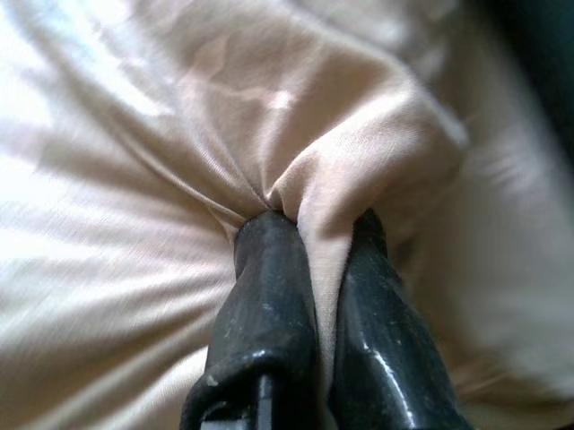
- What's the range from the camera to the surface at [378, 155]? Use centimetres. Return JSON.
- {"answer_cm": 6.6}
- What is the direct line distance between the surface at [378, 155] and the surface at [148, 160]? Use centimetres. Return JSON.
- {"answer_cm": 5.8}
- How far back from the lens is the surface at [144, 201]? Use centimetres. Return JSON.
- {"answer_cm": 9.3}
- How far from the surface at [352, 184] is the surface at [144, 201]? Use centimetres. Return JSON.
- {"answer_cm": 5.6}
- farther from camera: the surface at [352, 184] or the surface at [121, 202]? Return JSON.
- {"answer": "surface at [121, 202]"}
